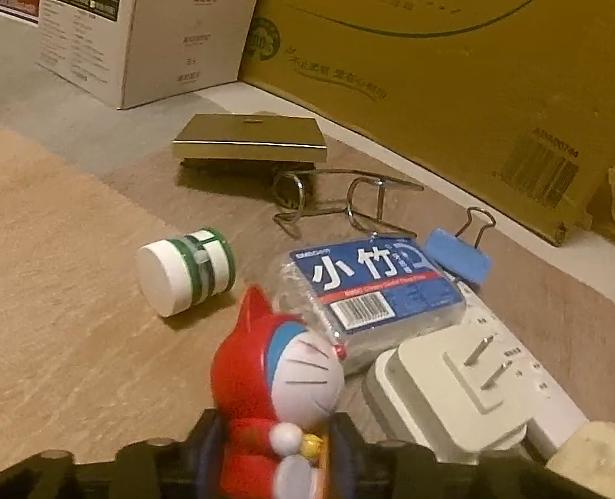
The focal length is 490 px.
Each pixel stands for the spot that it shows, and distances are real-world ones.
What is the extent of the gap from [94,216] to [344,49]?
9.77 inches

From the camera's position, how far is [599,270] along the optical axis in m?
0.368

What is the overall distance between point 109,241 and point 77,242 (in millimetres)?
17

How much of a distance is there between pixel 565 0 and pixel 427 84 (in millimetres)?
131

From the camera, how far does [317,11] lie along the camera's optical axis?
0.370 metres

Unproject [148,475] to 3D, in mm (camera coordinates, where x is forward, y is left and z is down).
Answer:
(83, 31, 43)

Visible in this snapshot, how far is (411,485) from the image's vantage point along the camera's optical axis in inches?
3.23

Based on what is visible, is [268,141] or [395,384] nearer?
[395,384]

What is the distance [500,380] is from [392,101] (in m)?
0.258

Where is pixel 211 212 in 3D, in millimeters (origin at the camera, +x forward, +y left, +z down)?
(267, 53, -21)

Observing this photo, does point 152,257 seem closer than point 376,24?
Yes

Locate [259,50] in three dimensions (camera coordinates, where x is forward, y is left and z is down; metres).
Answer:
(0.413, 0.041, -0.181)

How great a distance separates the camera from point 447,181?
392 millimetres

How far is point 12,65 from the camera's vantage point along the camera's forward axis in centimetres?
35.2

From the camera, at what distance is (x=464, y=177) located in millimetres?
383

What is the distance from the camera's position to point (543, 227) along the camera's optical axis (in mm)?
369

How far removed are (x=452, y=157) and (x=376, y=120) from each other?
0.228 feet

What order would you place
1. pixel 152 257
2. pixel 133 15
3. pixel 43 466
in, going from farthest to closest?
1. pixel 133 15
2. pixel 152 257
3. pixel 43 466

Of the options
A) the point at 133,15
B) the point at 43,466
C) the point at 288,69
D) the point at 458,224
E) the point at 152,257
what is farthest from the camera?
the point at 288,69

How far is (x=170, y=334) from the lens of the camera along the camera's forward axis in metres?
0.196

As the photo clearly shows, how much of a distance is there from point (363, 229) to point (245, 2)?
0.226 metres

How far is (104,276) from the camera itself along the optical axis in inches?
8.21

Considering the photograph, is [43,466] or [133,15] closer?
[43,466]
